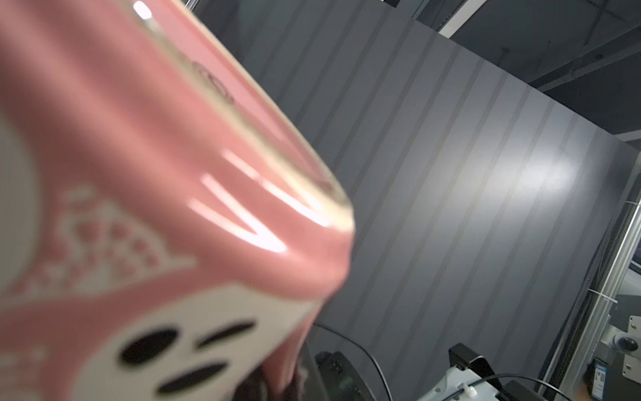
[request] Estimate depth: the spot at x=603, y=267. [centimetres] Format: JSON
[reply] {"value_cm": 79}
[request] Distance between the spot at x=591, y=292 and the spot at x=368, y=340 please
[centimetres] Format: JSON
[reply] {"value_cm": 45}
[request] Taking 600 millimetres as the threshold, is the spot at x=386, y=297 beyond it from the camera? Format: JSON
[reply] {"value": true}
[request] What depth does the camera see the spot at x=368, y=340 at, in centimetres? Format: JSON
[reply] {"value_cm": 74}
